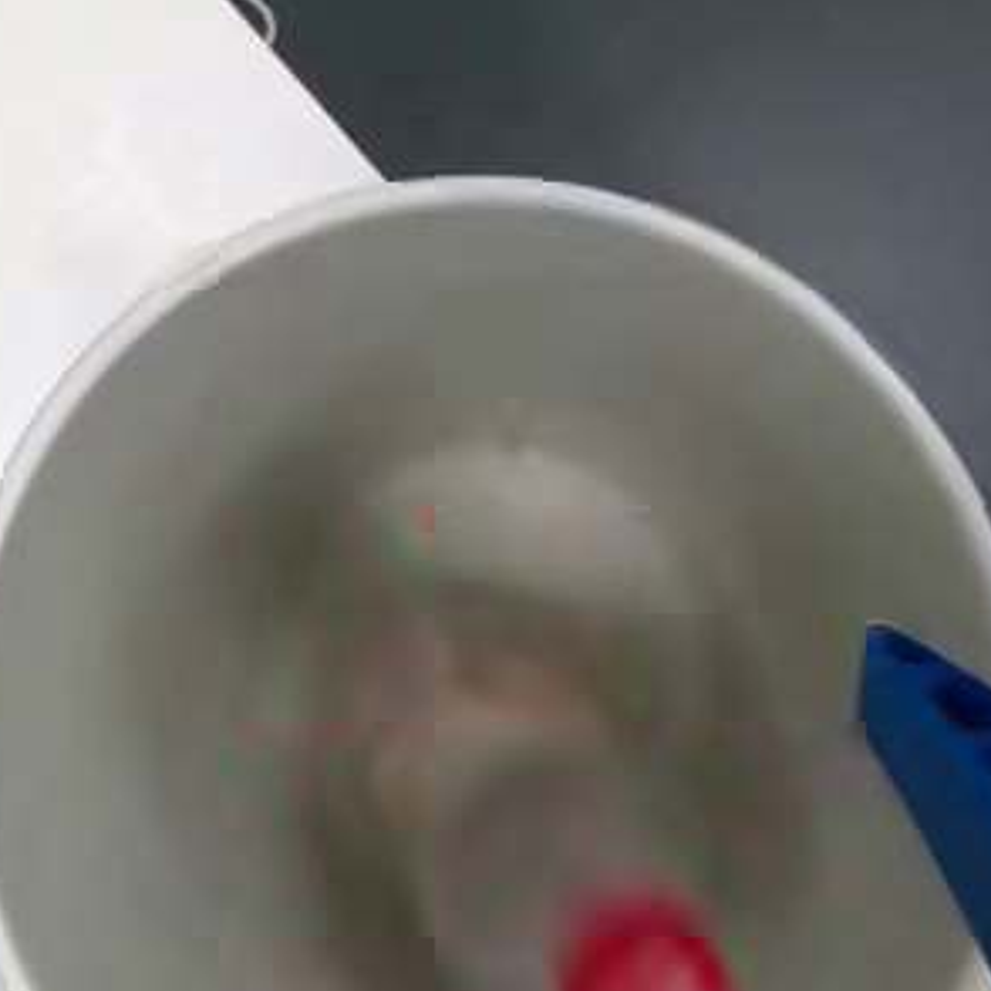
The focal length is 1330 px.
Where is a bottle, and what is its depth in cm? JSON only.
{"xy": [635, 982], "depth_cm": 30.3}
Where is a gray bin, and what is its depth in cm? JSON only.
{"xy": [116, 729], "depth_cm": 32.5}
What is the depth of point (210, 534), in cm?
36.9
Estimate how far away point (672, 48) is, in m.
1.32
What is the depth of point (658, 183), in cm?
128.1
